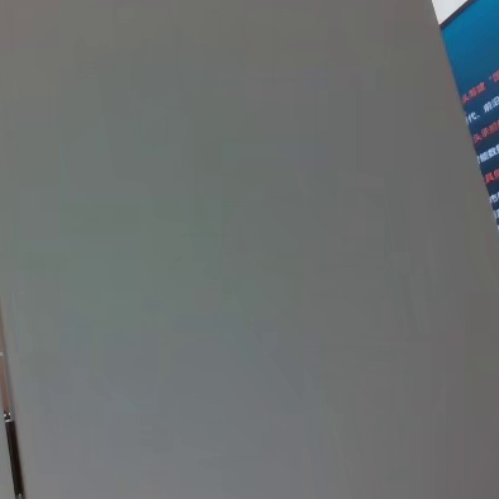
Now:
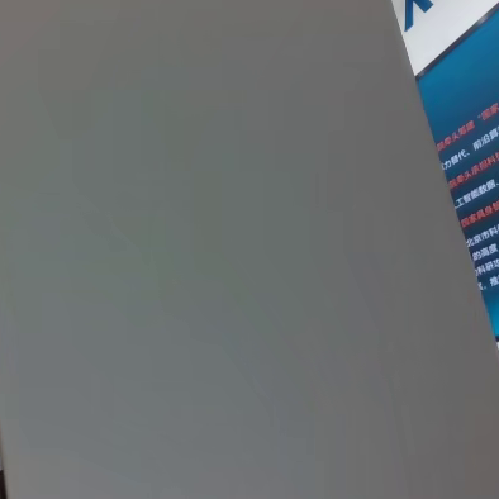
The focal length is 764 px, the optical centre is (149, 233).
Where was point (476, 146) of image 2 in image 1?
[487, 108]
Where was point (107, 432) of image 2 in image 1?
[122, 400]
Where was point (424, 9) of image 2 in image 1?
out of view
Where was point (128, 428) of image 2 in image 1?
[144, 396]
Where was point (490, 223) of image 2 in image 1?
out of view
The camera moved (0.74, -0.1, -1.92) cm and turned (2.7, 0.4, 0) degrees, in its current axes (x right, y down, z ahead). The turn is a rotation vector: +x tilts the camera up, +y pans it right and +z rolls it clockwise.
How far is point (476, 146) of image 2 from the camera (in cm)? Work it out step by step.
Same point in image 1: (487, 108)
Lens distortion: small
With the camera's turn undone = (487, 108) rotated by (-2.7, -0.4, 0) degrees = (478, 145)
Parallax in x = 478 - 476 = 2 px, too small to triangulate
Estimated depth ~ 688.6 cm
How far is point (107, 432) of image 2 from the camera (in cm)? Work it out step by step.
Same point in image 1: (122, 400)
Lens distortion: small
With the camera's turn undone = (122, 400) rotated by (-2.7, -0.4, 0) degrees = (116, 438)
Parallax in x = 116 - 107 = 9 px, too small to triangulate
Estimated depth ~ 48.9 cm
